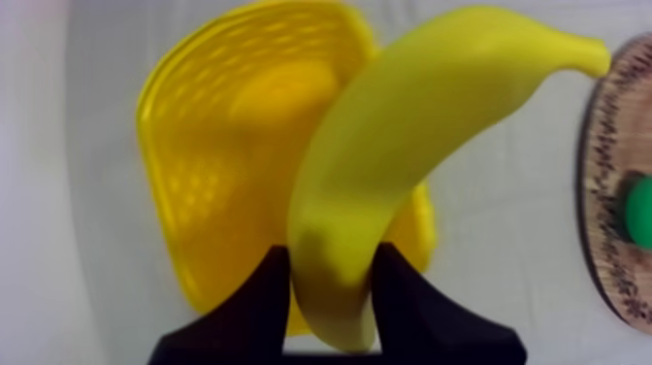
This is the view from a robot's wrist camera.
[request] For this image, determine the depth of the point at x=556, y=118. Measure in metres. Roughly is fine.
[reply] Around 0.30 m.
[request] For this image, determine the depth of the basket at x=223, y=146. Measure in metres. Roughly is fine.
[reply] Around 0.34 m.
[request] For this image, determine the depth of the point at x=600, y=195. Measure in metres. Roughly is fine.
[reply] Around 0.28 m.
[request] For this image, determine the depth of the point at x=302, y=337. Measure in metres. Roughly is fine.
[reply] Around 0.36 m.
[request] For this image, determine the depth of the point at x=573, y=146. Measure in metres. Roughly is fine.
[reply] Around 0.30 m.
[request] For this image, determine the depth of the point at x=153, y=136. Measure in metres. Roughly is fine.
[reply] Around 0.28 m.
